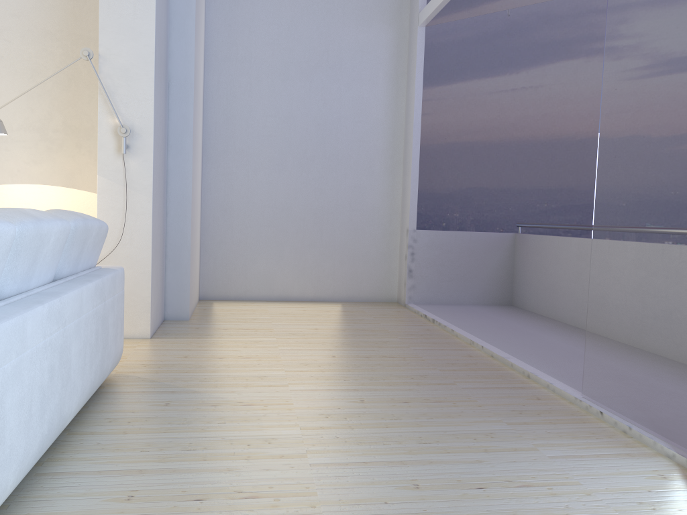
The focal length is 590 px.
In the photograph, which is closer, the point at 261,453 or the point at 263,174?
the point at 261,453

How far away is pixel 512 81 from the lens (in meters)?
8.71

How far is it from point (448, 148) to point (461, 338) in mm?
5593

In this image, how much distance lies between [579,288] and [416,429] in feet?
9.74

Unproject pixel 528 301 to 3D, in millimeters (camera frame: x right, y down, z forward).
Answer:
(1796, 427, 5782)

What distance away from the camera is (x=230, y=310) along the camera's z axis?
5.32 metres

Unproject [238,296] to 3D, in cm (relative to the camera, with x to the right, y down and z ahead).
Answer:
(-106, 39, 599)

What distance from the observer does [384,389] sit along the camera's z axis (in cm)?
304

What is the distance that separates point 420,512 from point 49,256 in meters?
1.56

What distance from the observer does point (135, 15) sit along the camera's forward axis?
12.7 ft

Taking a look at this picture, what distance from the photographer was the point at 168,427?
239 cm

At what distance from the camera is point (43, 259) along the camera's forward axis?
2.10 metres

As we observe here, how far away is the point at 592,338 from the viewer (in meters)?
2.84

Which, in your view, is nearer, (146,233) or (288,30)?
(146,233)

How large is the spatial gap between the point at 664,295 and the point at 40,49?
443cm

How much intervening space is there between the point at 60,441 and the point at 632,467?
6.90 ft

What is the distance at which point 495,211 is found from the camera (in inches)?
352

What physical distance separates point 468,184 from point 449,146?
0.71 metres

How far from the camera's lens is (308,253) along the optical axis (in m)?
6.08

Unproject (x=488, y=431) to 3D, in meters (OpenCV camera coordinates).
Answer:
(0.61, 0.73, 2.48)

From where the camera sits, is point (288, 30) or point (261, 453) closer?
point (261, 453)

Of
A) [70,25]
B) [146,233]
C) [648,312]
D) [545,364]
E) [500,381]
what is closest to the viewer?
[648,312]

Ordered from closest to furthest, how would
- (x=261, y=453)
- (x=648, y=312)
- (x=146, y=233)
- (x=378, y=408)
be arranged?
(x=261, y=453) < (x=648, y=312) < (x=378, y=408) < (x=146, y=233)
